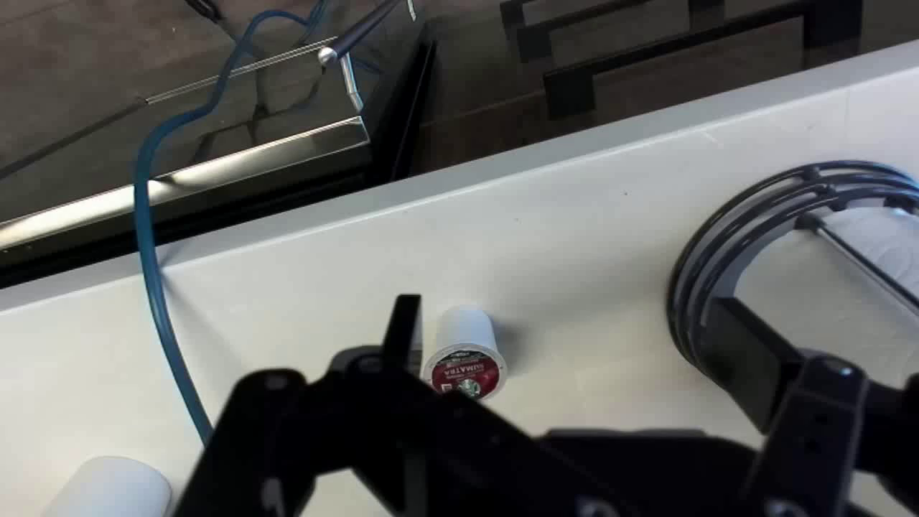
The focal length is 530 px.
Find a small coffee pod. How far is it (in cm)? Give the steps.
Location: (466, 351)
Opposite edges: (437, 345), (504, 360)
Apparent size = sqrt((504 - 437)^2 + (360 - 345)^2) = 69 px
True size ≈ 3.9 cm
Distance = focal length * true size / apparent size = 530 * 3.9 / 69 = 30.0 cm
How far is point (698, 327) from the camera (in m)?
0.31
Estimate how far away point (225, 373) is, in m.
0.36
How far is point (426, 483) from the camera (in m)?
0.10
